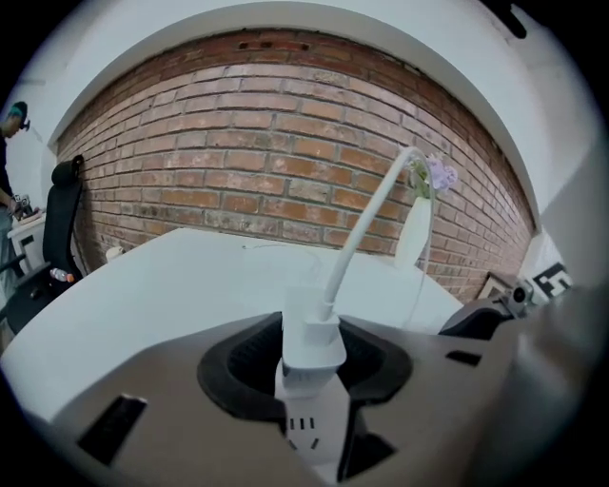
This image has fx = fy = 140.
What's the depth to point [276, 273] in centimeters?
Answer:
approximately 27.3 centimeters
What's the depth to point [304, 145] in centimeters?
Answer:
approximately 33.9 centimeters
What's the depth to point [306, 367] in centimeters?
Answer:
approximately 6.6 centimeters
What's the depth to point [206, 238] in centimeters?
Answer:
approximately 35.9 centimeters
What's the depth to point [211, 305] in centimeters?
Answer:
approximately 16.8 centimeters
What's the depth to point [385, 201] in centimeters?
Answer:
approximately 39.8 centimeters
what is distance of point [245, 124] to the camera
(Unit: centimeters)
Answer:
approximately 31.0 centimeters
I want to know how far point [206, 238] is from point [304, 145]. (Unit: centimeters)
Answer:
approximately 37.3 centimeters
